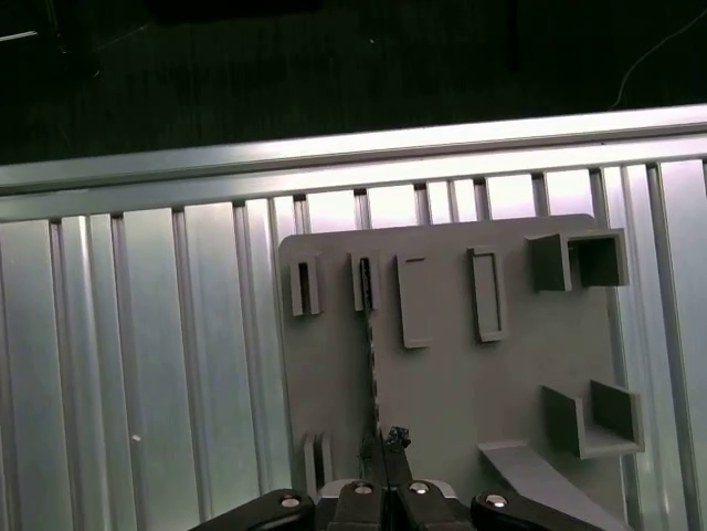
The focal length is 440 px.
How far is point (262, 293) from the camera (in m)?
0.281
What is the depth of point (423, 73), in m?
1.122
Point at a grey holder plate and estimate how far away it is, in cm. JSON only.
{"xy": [475, 345], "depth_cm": 27.8}
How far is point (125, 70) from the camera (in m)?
1.085
